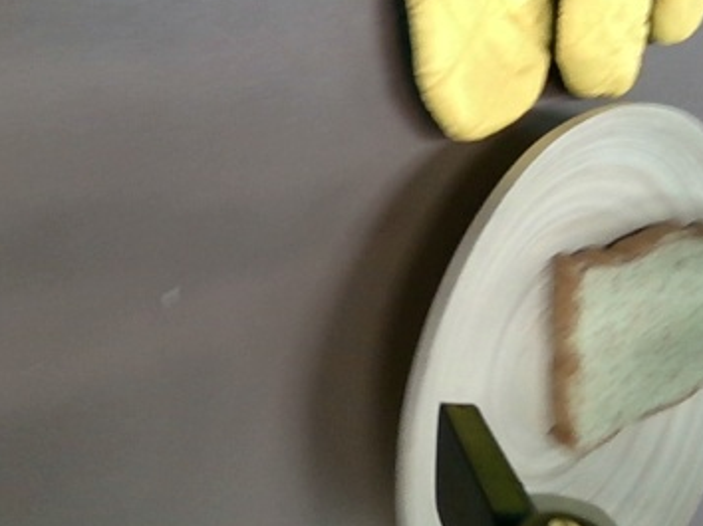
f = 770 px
Q1. What's the remaining forward stroke to the plate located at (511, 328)?
[A] 57.4 in
[B] 16.7 in
[C] 9.0 in
[D] 30.9 in
A1. C

Q2. distance camera the bread
[A] 16.8 in
[B] 8.2 in
A2. A

Q3. Left or right of the claw is the bread?
[A] right
[B] left
A3. A

Q4. Is the target, the plate, left or right of where the fingers are?
[A] left
[B] right
A4. B

